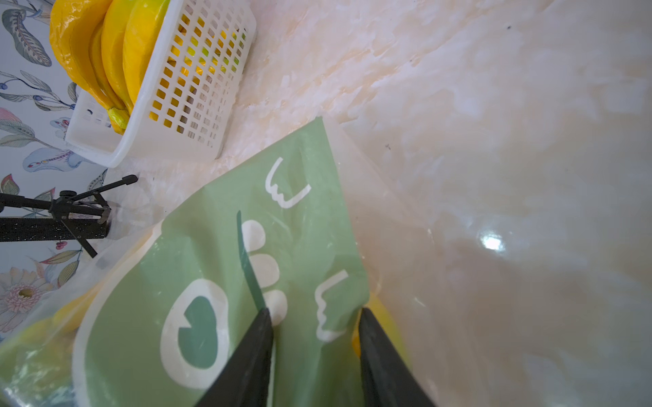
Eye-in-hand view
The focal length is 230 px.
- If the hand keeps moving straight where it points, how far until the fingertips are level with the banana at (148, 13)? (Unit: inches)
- 8 inches.
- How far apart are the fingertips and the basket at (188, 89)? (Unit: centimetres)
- 24 centimetres.
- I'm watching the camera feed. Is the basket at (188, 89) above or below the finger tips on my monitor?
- Above.
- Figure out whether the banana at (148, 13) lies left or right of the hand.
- Left.
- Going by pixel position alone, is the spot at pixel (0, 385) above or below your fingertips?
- Below.
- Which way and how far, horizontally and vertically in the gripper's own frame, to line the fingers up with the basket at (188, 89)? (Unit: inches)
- Left 5 inches, then up 3 inches.
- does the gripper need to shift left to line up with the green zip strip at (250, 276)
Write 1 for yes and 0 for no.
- 1
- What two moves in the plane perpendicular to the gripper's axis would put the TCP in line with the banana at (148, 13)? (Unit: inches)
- Left 6 inches, then up 5 inches.
